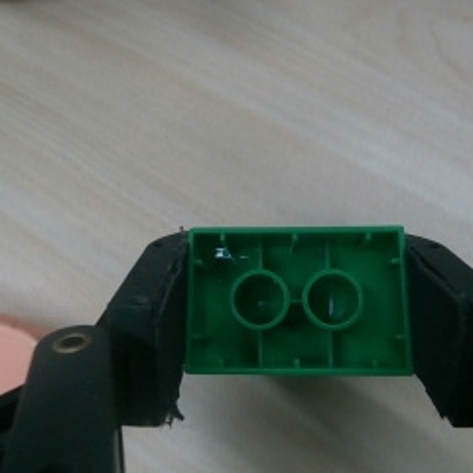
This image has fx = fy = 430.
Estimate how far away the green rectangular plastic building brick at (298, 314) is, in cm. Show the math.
Physical size ≈ 2.9 cm
Edges: (298, 229), (298, 373)
Apparent size = 373 - 229 = 144 px
Depth = focal length · physical size / apparent size = 430 · 2.9 / 144 = 8.7 cm
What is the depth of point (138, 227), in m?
0.149
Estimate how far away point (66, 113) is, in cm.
16.7
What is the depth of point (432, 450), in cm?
12.0
